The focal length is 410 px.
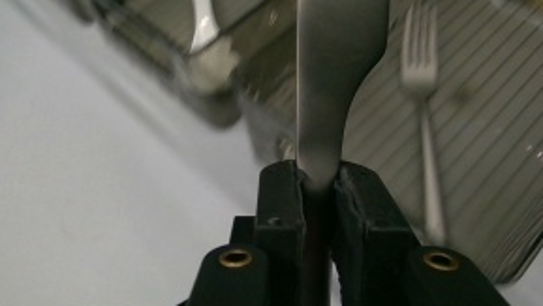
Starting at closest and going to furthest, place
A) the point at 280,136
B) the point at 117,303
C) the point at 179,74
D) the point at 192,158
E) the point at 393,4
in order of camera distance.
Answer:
the point at 280,136 < the point at 117,303 < the point at 179,74 < the point at 192,158 < the point at 393,4

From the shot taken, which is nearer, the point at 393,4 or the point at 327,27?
the point at 327,27

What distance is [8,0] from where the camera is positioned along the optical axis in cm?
38.4

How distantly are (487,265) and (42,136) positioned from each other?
30.5 cm

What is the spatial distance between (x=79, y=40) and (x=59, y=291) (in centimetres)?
21.0

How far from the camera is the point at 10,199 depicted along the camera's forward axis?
0.274m

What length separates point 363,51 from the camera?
3.49 inches

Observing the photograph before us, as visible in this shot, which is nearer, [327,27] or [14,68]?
[327,27]

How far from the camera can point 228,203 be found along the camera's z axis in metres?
0.254

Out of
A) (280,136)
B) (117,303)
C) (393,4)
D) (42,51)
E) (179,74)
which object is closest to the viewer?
(280,136)

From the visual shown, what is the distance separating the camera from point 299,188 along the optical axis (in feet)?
0.303

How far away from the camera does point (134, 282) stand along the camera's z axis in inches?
9.26

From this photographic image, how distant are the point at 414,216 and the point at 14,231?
9.87 inches

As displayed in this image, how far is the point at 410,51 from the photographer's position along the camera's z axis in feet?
0.981

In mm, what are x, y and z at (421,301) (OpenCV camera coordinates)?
(23, 23, 62)

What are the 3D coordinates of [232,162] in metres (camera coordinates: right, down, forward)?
(-0.026, 0.006, 0.269)

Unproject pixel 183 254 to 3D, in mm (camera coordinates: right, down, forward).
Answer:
(-52, 60, 241)

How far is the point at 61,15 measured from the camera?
36.4 centimetres

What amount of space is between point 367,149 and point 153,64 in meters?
0.155

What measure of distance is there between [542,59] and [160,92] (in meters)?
0.274

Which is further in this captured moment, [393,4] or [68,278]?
[393,4]

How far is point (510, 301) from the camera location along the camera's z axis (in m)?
0.209

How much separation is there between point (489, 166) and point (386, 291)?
209 millimetres
